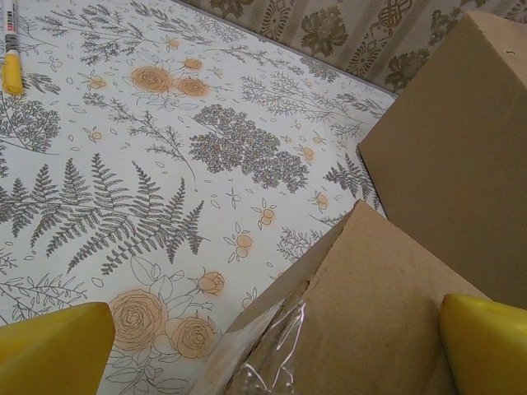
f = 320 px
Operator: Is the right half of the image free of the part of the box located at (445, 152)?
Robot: no
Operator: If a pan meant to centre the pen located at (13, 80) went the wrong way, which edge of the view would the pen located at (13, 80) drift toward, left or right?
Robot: left
